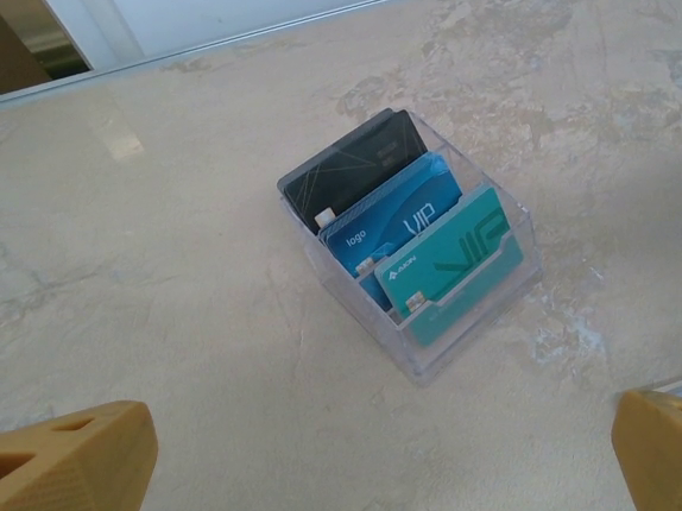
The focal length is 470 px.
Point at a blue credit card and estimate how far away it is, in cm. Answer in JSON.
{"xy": [405, 204], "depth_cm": 26.3}
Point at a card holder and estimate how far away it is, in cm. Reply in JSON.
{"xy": [423, 341], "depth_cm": 25.2}
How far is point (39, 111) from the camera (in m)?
0.455
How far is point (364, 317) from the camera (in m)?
0.277
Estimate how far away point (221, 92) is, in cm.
43.6
